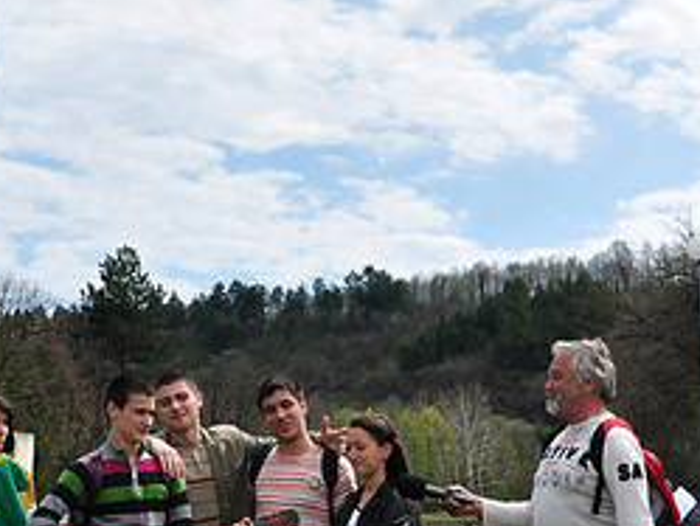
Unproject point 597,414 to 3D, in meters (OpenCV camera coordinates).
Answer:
(0.98, 0.60, 5.36)

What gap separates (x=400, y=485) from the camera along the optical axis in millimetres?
5884

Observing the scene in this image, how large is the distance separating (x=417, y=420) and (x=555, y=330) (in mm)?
10333

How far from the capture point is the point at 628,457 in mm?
5101

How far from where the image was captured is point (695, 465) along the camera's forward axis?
51.7 meters

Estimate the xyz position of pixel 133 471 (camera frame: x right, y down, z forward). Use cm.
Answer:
(-93, 89, 580)

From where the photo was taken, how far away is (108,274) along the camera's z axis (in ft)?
196

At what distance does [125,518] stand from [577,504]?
1.91 m

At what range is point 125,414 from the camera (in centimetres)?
579

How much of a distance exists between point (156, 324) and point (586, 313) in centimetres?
2410

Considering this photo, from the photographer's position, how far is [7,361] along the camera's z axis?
156 ft

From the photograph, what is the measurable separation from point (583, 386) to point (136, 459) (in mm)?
1963

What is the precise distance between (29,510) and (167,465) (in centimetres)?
90

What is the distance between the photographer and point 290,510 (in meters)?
5.92

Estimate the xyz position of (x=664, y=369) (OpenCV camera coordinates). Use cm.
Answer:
(1020, 344, 4352)

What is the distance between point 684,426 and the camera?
46651mm

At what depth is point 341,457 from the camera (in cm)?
616

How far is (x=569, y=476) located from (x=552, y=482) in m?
0.11
